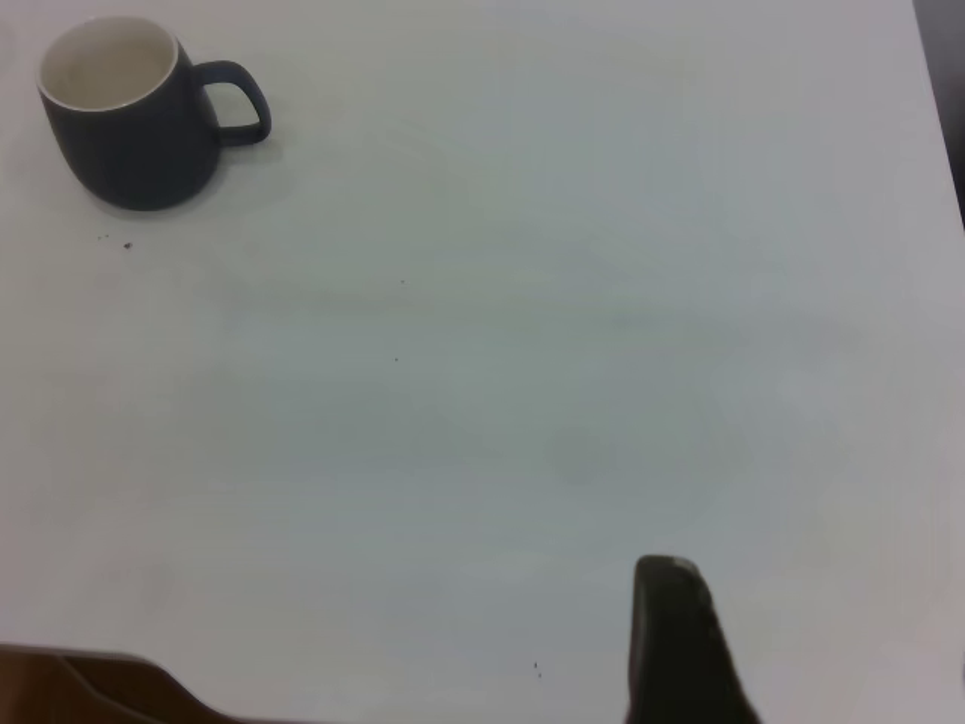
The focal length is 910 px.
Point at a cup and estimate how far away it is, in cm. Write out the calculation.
Location: (142, 139)
Edge pixels: (68, 162), (192, 63)
Span in pixels = sqrt((192 - 68)^2 + (162 - 63)^2) = 159 px
True span: about 9.5 cm
Distance = focal length * true span / span in pixels = 910 * 9.5 / 159 = 54.4 cm
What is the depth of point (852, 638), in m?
0.446
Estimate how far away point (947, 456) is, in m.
0.489
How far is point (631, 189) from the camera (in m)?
0.574
